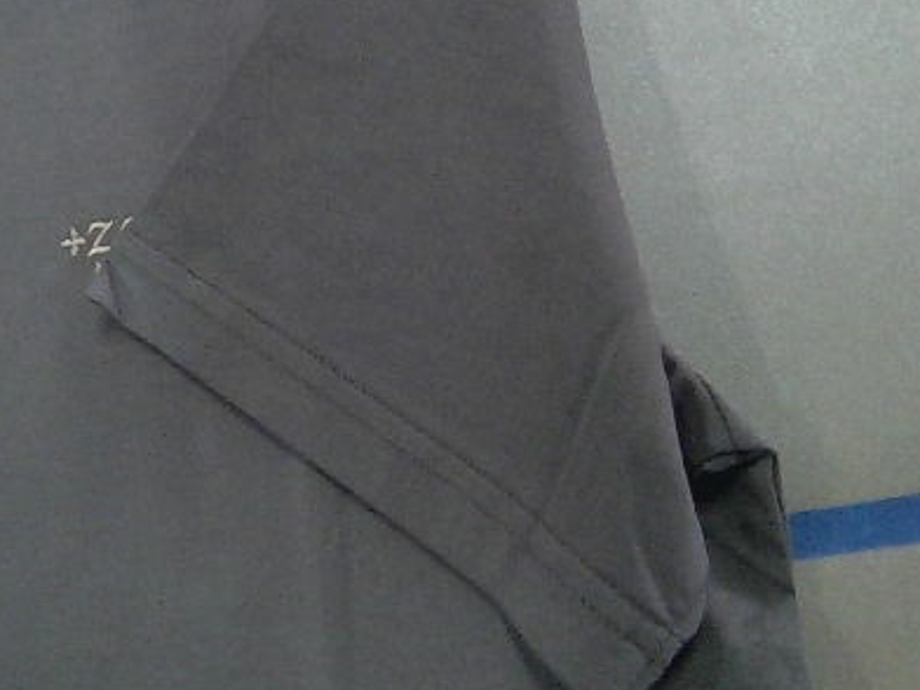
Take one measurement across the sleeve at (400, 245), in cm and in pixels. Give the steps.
True size ≈ 14.1 cm
Edges: (102, 305), (619, 202)
Size in the image = √((619 - 102)² + (305 - 202)²) = 527 px
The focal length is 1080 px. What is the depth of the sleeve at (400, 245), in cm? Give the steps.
Depth = focal length × true size / size in the image = 1080 × 14.1 / 527 = 28.9 cm
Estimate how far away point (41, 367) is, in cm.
30.3
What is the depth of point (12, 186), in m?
0.318
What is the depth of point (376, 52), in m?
0.287
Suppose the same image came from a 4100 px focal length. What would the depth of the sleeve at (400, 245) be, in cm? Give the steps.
Depth = focal length × true size / size in the image = 4100 × 14.1 / 527 = 109.7 cm
